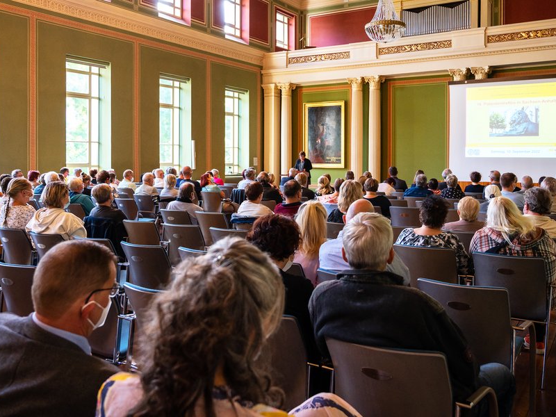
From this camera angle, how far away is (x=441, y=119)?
1566 centimetres

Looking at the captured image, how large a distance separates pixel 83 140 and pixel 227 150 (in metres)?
5.08

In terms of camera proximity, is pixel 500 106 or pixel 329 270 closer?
pixel 329 270

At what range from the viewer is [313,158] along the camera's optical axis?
17558 millimetres

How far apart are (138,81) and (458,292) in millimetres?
12396

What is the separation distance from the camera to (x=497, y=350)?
279 cm

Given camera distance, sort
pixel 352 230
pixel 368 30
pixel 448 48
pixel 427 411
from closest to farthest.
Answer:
pixel 427 411 → pixel 352 230 → pixel 368 30 → pixel 448 48

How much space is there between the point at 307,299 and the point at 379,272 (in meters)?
0.47

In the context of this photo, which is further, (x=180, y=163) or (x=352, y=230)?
(x=180, y=163)

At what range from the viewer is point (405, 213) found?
6636 mm

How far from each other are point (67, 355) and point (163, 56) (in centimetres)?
1389

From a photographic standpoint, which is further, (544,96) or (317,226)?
(544,96)

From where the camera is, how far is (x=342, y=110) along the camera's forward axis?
16878 millimetres

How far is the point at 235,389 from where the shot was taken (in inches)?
41.5

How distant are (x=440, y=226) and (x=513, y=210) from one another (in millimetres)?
481

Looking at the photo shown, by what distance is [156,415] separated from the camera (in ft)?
3.30

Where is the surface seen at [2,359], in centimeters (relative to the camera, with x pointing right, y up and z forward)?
(-70, -38, 145)

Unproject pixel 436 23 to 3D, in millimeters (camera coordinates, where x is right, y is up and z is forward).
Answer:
(4442, 5180, 16122)

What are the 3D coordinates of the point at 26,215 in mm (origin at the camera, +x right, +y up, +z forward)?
(-2201, -64, 5014)

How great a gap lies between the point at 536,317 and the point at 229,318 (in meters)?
3.09

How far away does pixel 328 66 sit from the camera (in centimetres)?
1639

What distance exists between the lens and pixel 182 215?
262 inches

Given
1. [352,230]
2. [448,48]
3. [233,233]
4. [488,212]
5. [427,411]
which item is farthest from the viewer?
[448,48]
